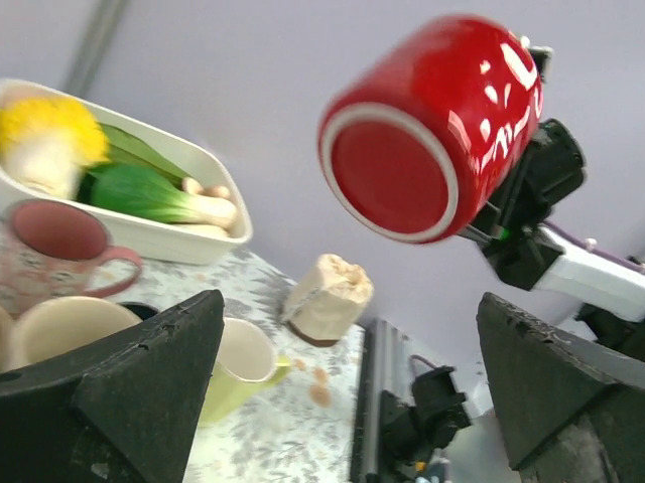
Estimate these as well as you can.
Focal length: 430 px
### Out of the pink mug @ (66,237) and the spot at pixel (437,162), which is closer in?
1: the pink mug @ (66,237)
2: the spot at pixel (437,162)
2

### Let me know the depth of the spot at pixel (510,238).
1: 83.2 cm
2: 39.1 cm
3: 18.4 cm
4: 8.7 cm
2

### Judging from the image, how far is the pink mug @ (66,237) from the spot at pixel (437,162)?
1: 62.1 cm
2: 41.0 cm
3: 27.1 cm
2

